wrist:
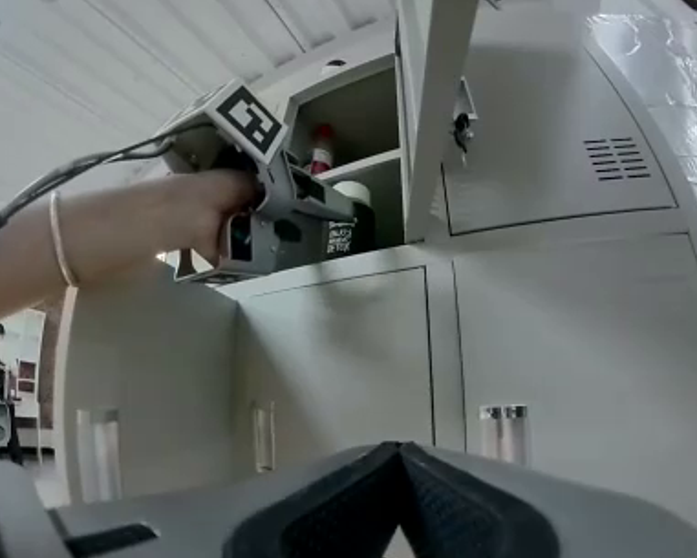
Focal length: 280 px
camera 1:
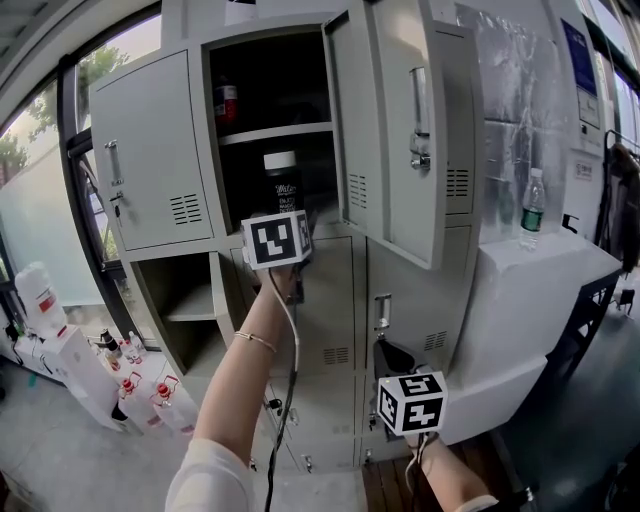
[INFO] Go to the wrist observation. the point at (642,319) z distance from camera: 16.1 centimeters.
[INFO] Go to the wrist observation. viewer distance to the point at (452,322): 25.5 centimeters.
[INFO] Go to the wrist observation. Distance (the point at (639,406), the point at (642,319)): 8.0 centimeters.
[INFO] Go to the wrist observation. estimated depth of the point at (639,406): 14.0 centimeters.
